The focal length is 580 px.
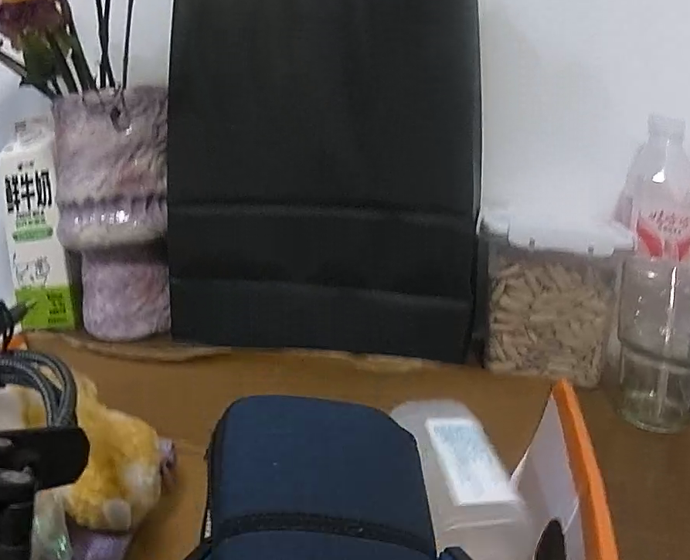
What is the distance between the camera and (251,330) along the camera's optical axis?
47.7cm

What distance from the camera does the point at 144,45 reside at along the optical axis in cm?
56.6

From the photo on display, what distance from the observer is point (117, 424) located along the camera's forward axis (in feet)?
0.801

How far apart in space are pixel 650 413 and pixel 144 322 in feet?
1.470

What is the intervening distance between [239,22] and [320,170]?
0.477 feet

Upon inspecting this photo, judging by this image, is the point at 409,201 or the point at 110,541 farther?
the point at 409,201

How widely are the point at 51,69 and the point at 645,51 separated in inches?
21.14

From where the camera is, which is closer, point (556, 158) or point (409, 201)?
point (409, 201)

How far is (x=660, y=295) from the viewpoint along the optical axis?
15.30 inches

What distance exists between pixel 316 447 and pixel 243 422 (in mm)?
20

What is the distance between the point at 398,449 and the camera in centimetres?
13.8

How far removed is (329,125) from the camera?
43.0 cm

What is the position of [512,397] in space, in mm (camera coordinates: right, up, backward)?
(83, -55, -270)

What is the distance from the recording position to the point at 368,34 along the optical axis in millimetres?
405

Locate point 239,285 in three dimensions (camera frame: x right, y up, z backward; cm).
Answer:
(-8.7, -0.3, -47.5)

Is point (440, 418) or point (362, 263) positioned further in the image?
point (362, 263)

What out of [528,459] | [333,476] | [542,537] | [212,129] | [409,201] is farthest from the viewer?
[212,129]

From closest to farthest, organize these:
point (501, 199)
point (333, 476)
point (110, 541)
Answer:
point (333, 476)
point (110, 541)
point (501, 199)

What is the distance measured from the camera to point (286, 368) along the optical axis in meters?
0.298

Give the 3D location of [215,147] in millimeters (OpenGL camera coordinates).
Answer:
(-103, 113, -459)

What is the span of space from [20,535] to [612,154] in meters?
0.517

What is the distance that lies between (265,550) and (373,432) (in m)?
0.049

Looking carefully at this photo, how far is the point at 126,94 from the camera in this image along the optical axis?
0.468 m
